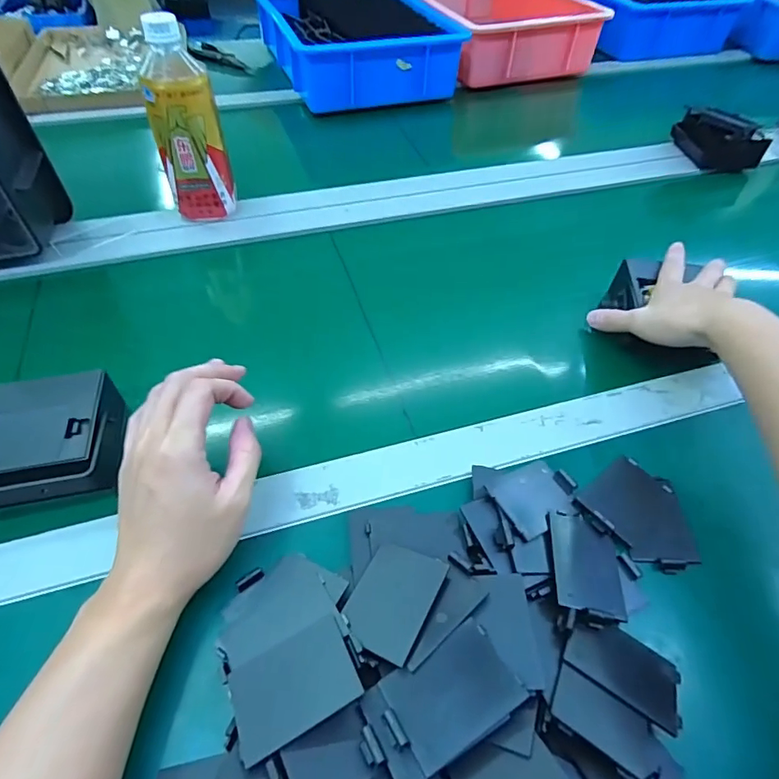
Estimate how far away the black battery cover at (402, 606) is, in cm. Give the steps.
Endpoints: (416, 551), (368, 650)
True span ≈ 6.3 cm
Apparent span = √((416 - 368)² + (650 - 551)²) = 110 px
Focal length ≈ 480 px
Distance = focal length × true span / apparent span = 480 × 6.3 / 110 = 27.5 cm
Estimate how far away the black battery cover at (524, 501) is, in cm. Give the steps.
Endpoints: (499, 472), (546, 531)
True span ≈ 5.1 cm
Apparent span = √((546 - 499)² + (531 - 472)²) = 75 px
Distance = focal length × true span / apparent span = 480 × 5.1 / 75 = 32.6 cm
